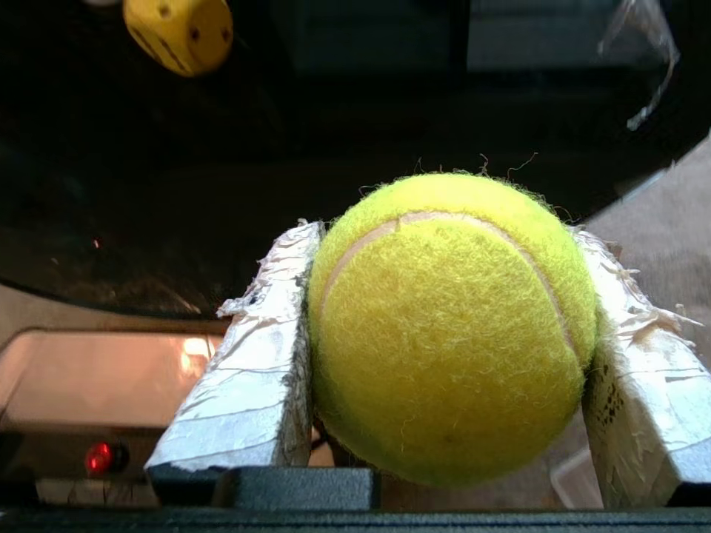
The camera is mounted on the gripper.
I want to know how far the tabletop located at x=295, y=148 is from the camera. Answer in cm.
32.7 cm
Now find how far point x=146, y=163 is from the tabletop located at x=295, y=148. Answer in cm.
10.5 cm
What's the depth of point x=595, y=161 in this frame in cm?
29.0 cm
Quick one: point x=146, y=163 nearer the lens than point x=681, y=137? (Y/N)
N
